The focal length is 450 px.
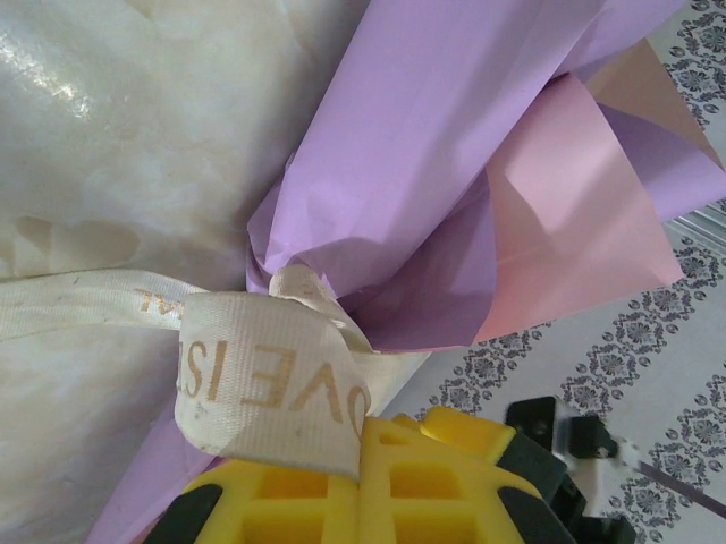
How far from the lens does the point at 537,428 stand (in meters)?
0.270

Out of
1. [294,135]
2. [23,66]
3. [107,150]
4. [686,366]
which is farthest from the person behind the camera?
[686,366]

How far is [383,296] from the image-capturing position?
7.24 inches

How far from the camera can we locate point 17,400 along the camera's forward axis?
16.1cm

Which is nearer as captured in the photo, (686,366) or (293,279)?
(293,279)

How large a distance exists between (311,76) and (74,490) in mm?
227

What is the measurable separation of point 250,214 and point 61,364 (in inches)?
3.62

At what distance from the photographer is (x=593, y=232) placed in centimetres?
14.0

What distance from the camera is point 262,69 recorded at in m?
0.152

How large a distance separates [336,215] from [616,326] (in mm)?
627

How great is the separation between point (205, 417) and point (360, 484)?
0.082ft

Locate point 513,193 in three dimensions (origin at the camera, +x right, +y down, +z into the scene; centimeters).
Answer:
(5.7, -3.0, 16.2)

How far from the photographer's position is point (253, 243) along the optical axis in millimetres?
178

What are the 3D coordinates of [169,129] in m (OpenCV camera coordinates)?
(-0.059, -0.046, 0.140)

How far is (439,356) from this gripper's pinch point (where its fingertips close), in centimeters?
63.7

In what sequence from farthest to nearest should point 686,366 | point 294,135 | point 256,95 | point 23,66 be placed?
point 686,366, point 294,135, point 256,95, point 23,66

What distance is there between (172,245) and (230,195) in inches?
1.16

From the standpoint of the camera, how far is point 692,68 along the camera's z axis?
17.92 inches

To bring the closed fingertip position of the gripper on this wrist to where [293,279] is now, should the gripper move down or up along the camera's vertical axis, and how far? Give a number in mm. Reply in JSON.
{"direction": "up", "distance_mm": 33}

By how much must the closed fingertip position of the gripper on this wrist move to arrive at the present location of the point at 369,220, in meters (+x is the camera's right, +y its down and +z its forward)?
(0.004, -0.054, 0.064)

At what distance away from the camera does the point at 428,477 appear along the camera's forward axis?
2.83 inches

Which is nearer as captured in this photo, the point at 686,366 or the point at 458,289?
the point at 458,289

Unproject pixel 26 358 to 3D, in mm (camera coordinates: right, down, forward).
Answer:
(-114, 29, 153)

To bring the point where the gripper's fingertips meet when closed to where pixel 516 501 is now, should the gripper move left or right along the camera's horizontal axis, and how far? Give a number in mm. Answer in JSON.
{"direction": "right", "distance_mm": 21}

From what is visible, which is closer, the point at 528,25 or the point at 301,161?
the point at 528,25

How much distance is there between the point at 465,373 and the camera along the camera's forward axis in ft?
2.272

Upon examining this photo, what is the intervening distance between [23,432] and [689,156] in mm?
273
